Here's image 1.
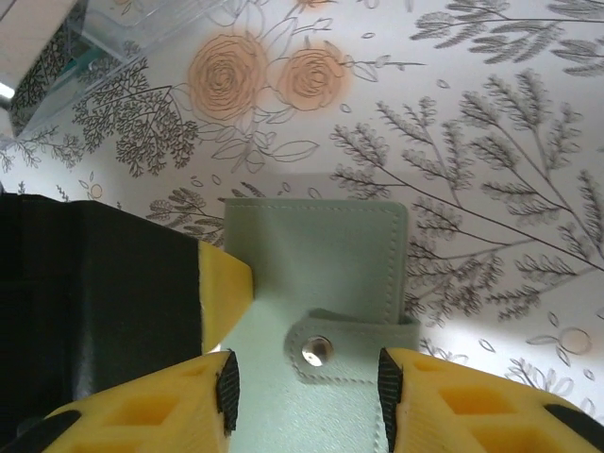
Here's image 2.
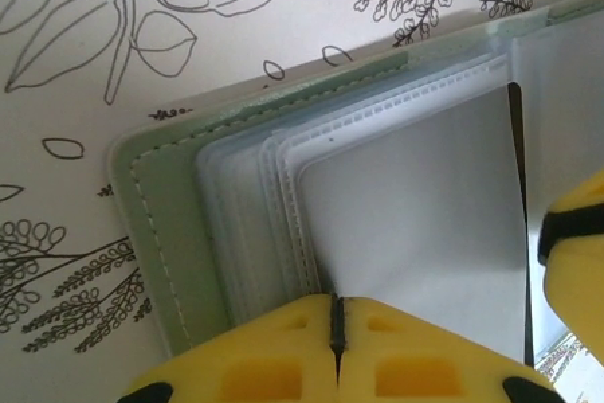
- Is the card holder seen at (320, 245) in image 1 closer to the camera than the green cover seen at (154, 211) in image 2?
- no
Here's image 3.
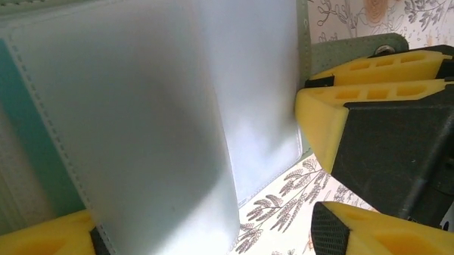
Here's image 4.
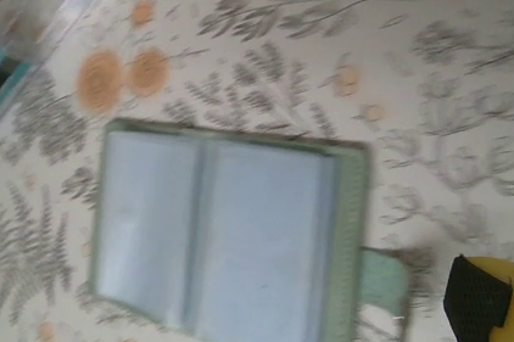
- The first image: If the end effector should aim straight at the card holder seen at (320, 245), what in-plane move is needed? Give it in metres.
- right: 0.005m, up: 0.010m
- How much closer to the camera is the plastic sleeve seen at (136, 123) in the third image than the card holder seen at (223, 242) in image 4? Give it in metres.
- 0.152m
